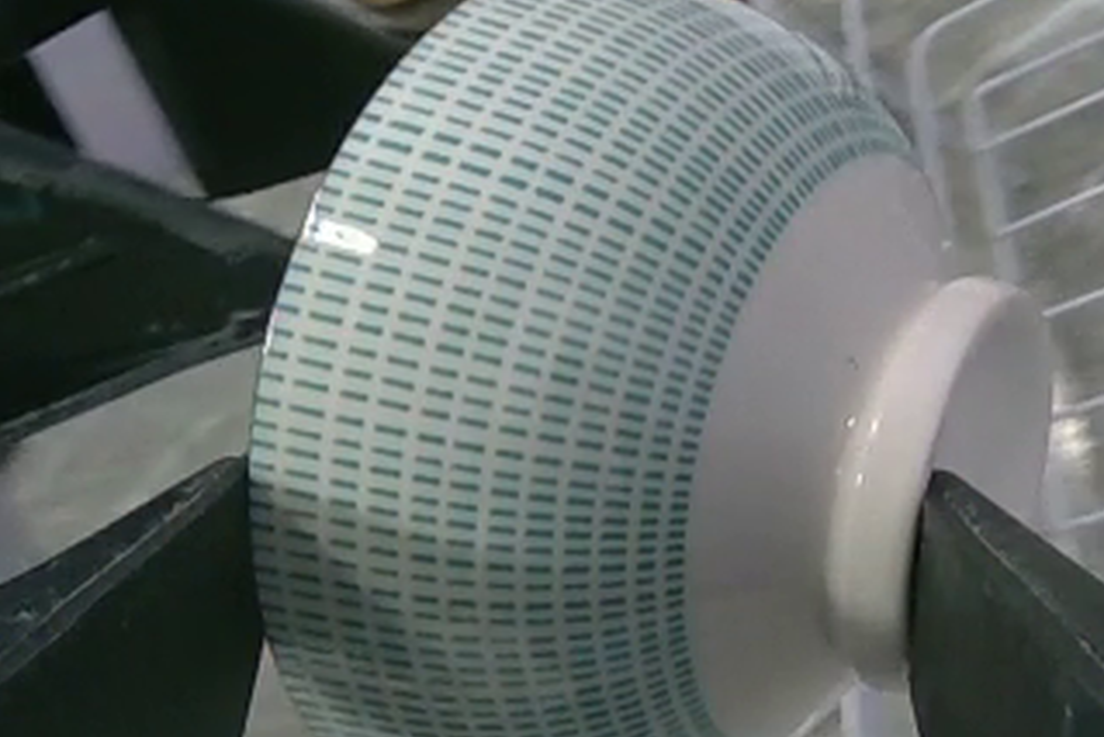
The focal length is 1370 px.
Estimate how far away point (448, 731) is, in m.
0.139
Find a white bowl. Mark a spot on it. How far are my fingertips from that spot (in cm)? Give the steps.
Where the fingertips would meet: pixel (583, 497), depth ≈ 14.9 cm
White bowl: pixel (624, 361), depth ≈ 13.1 cm
Forward = object depth − fingertip depth = 13.1 − 14.9 = -1.8 cm
Right of the fingertips ≈ 0.5 cm
Down from the fingertips ≈ -1.5 cm
Total distance = √(forward² + right² + down²) = √((-1.8)² + 0.5² + (-1.5)²) = 2.4 cm
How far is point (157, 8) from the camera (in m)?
0.305
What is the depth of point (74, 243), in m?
0.227
